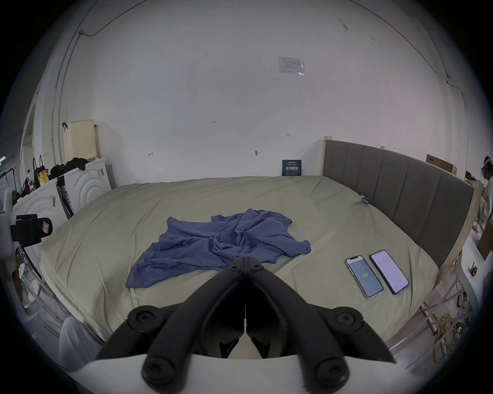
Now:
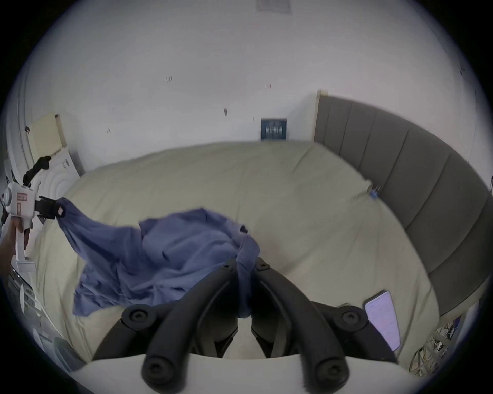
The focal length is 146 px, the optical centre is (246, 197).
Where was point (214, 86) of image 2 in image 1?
[248, 132]
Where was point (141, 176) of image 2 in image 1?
[192, 194]
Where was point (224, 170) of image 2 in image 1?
[264, 193]
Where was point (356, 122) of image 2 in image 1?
[351, 157]
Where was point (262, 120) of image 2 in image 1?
[283, 161]
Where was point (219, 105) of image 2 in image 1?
[251, 147]
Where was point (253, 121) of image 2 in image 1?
[276, 161]
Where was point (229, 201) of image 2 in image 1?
[274, 209]
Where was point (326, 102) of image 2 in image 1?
[330, 144]
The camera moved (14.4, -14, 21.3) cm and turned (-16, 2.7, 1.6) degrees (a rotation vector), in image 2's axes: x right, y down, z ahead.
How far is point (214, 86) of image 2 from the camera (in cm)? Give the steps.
Same point in image 1: (248, 132)
Lens distortion: too large to triangulate
Estimated depth: about 70.9 cm
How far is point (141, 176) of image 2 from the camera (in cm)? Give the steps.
Same point in image 1: (192, 194)
Lens distortion: too large to triangulate
Estimated depth: about 59.0 cm
